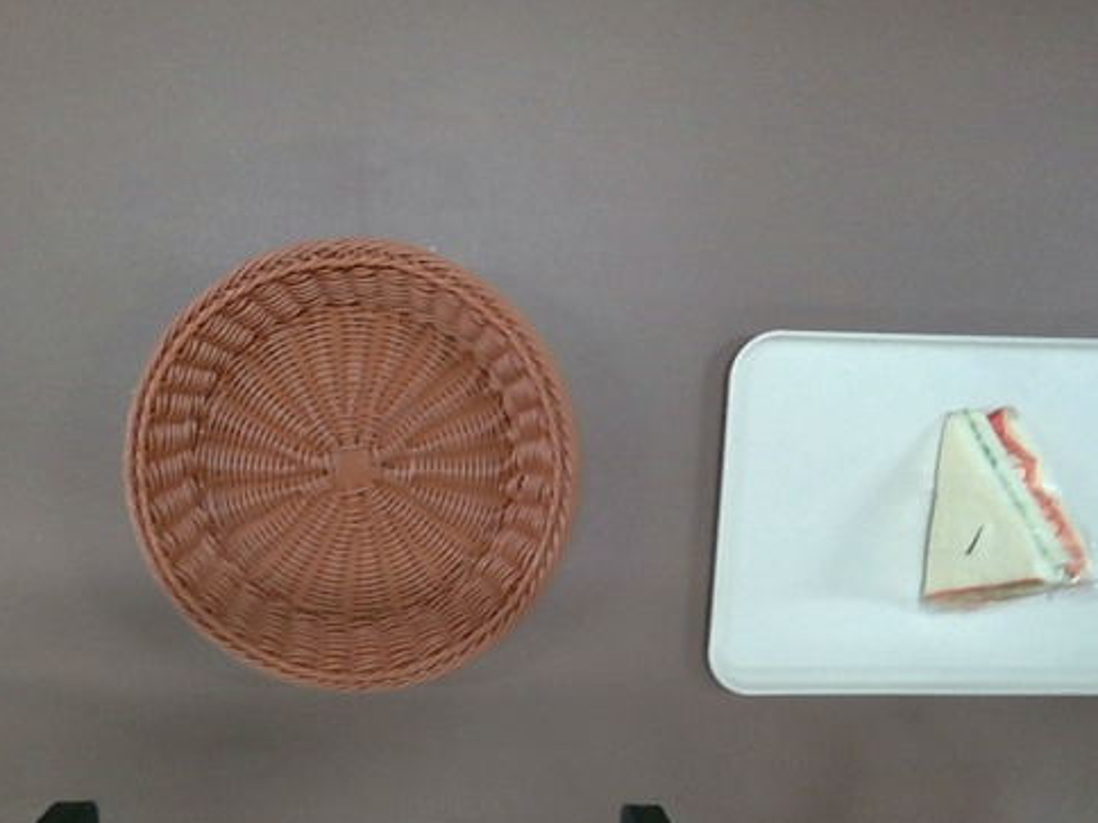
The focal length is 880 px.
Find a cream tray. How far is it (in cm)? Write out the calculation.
Position in the image: (813, 527)
Endpoints: (930, 336), (930, 694)
Span in pixels = 694 - 336 = 358 px
Actual span ≈ 26.9 cm
Depth = focal length × actual span / span in pixels = 880 × 26.9 / 358 = 66.1 cm
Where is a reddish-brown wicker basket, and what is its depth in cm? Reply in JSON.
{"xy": [352, 461], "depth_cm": 61.2}
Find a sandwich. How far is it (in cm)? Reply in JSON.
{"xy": [994, 513], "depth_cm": 60.0}
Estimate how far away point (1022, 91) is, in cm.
59.9
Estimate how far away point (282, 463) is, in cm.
61.1
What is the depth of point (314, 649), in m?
0.61
